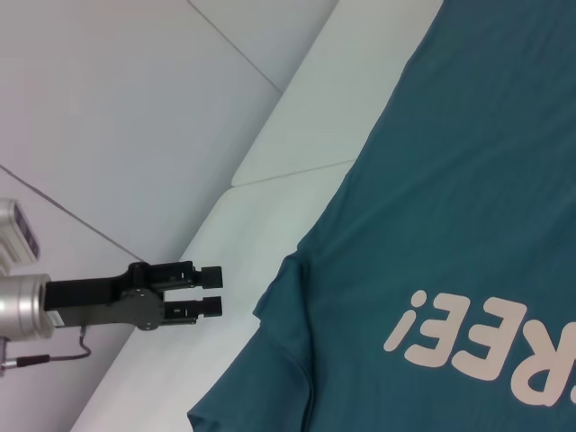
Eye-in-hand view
Prompt: How far off is the surface at (536, 343) from the surface at (550, 206)? Answer in inches.
Response: Approx. 4.0 inches

Prompt: How far off is the surface at (281, 334) from the surface at (558, 186)? Answer in inches.
Response: Approx. 10.3 inches

Prompt: How far off is the surface at (563, 57) from the surface at (245, 72)? Answer in inches.
Response: Approx. 23.5 inches

